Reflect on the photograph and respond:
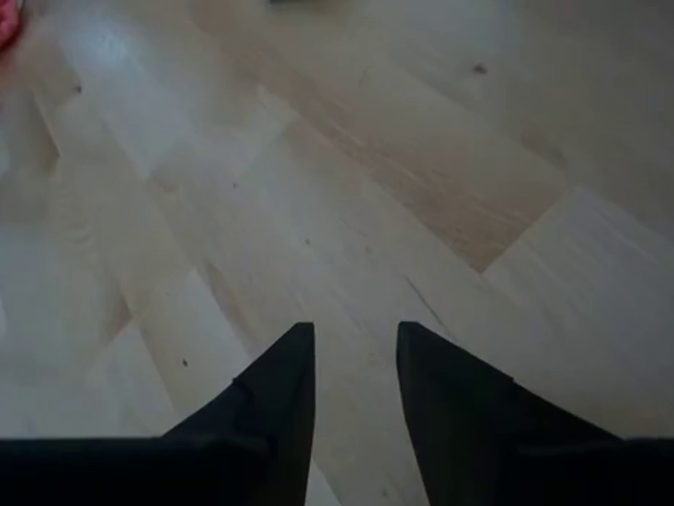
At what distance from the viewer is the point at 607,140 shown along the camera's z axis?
0.153m

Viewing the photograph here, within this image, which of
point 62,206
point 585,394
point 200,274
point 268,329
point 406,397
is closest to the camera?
point 406,397

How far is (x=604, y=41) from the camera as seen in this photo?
0.164 metres

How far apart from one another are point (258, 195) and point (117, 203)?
0.339 ft

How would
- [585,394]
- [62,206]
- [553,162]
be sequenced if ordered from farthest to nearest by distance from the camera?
[62,206] → [553,162] → [585,394]

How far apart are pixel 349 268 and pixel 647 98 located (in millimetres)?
113

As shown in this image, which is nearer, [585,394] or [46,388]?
[585,394]

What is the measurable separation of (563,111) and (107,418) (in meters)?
0.232

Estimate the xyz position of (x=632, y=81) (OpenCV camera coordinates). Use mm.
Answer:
(97, -56, 155)

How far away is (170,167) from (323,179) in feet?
0.330

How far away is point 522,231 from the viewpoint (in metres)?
0.156

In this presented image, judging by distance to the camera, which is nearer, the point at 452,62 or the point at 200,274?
the point at 452,62

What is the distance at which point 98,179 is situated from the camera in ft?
0.927

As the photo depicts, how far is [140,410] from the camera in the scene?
207 millimetres

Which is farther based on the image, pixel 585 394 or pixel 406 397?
pixel 585 394

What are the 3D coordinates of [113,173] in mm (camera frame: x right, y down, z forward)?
(-136, -48, 277)

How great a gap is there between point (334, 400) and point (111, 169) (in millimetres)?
205

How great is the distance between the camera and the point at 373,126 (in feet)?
0.648

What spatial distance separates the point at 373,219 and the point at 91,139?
221 millimetres

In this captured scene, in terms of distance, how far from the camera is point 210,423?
59mm

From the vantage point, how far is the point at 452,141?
0.585 ft

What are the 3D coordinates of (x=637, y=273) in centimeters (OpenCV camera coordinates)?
(8.7, 0.6, 13.7)

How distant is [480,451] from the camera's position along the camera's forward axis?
0.217ft
